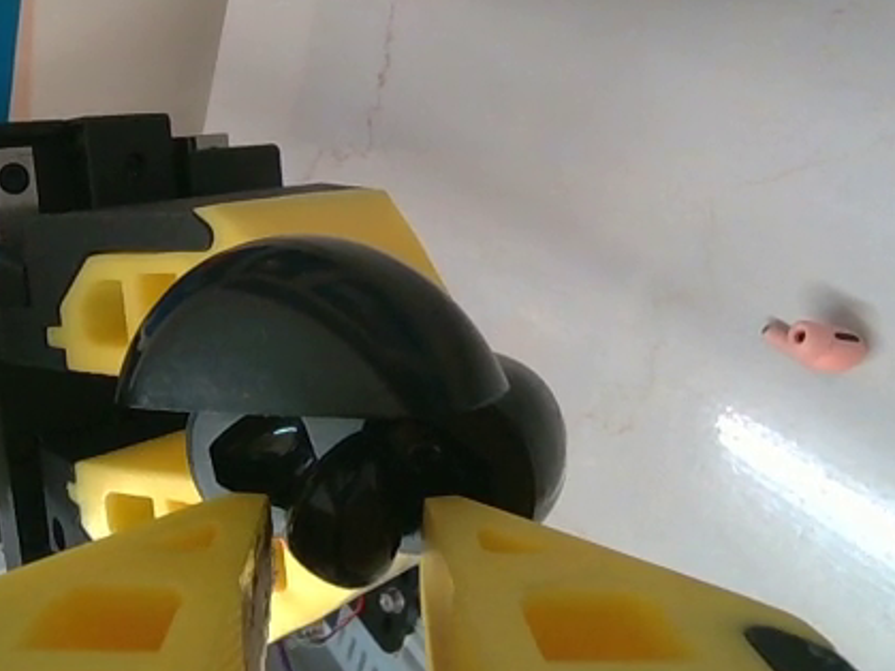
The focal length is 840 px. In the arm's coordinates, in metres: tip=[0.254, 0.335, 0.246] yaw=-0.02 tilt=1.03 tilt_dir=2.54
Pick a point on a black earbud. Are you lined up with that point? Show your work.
Black earbud: at (351, 516)
Going straight down, the gripper lands at: (347, 533)
Gap right in the image ≈ 0.003 m
Gap up in the image ≈ 0.003 m
Image right, in the arm's axes = (cos(yaw), sin(yaw)) = (cos(-0.02), sin(-0.02)) = (1.000, -0.020)
Image up, in the arm's axes = (-sin(yaw), cos(yaw)) = (0.020, 1.000)
Move = gap right × image right + gap up × image up = 0.003 × (1.000, -0.020) + 0.003 × (0.020, 1.000) = (0.003, 0.003) m
Goal = tip + move = (0.254, 0.335) + (0.003, 0.003) = (0.257, 0.338) m
Length of the move = √(0.003² + 0.003²) = 0.004 m
Lined up (within 0.02 m)? 0.004 < 0.02, so yes
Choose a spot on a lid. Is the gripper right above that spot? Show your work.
Lid: at (297, 330)
Going straight down, the gripper lands at: (347, 533)
Gap right in the image ≈ 0.005 m (as if seen from straight overhead; perspective puts the point's pixel left of the landing spot)
Gap up in the image ≈ 0.024 m
Image right, in the arm's axes = (cos(yaw), sin(yaw)) = (cos(-0.02), sin(-0.02)) = (1.000, -0.020)
Image up, in the arm's axes = (-sin(yaw), cos(yaw)) = (0.020, 1.000)
Move = gap right × image right + gap up × image up = 0.005 × (1.000, -0.020) + 0.024 × (0.020, 1.000) = (0.005, 0.024) m
Goal = tip + move = (0.254, 0.335) + (0.005, 0.024) = (0.259, 0.359) m
Length of the move = √(0.005² + 0.024²) = 0.025 m
Lined up (within 0.02 m)? 0.025 ≥ 0.02, so no
